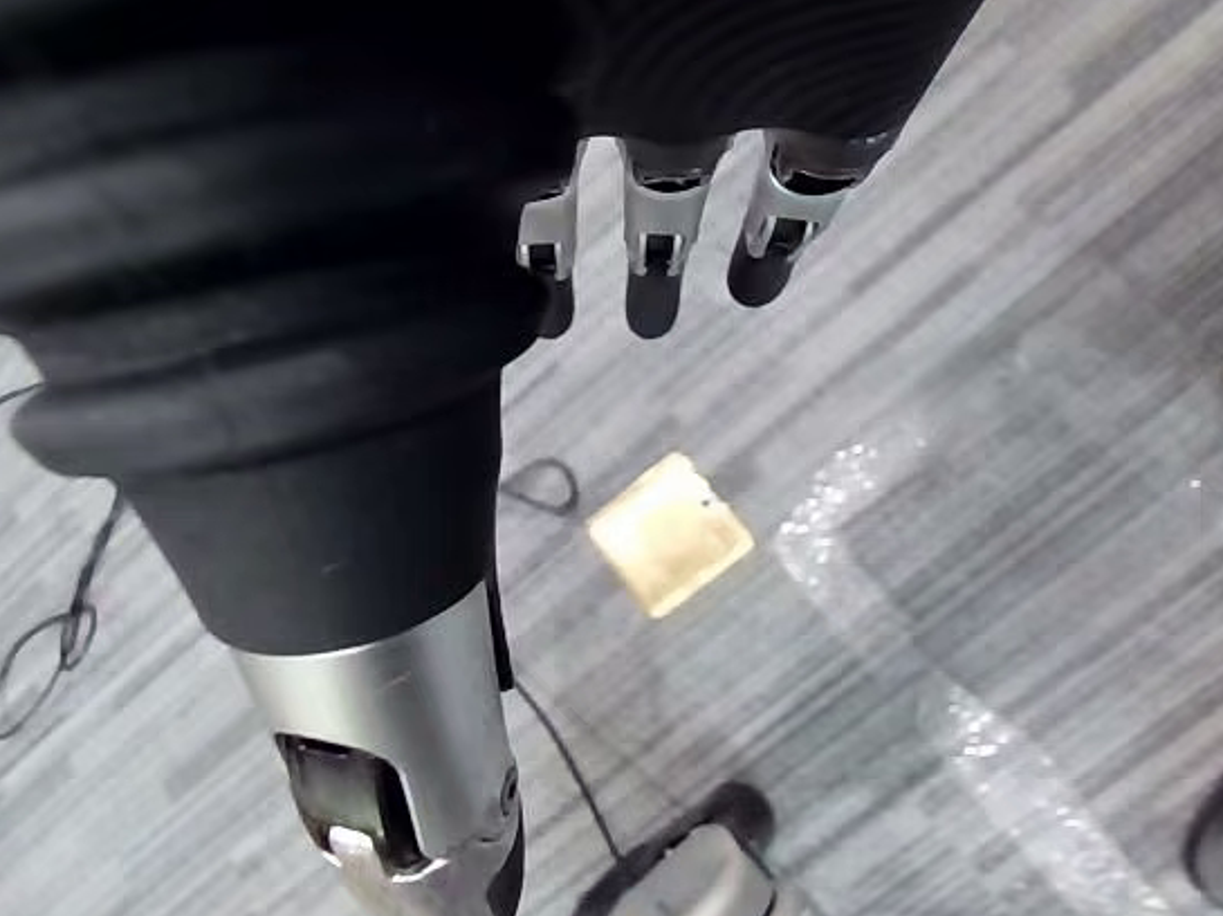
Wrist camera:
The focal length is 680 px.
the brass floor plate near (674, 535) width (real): 114 millimetres
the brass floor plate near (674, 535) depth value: 608 millimetres
